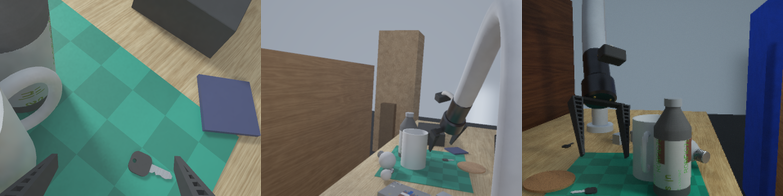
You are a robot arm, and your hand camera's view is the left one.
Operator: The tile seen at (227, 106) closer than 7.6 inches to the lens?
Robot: No
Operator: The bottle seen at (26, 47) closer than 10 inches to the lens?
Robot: Yes
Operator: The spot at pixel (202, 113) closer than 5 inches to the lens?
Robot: No
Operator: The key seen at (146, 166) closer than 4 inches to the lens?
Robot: No
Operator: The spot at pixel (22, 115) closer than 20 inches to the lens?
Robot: Yes
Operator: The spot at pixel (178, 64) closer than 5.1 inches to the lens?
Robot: No
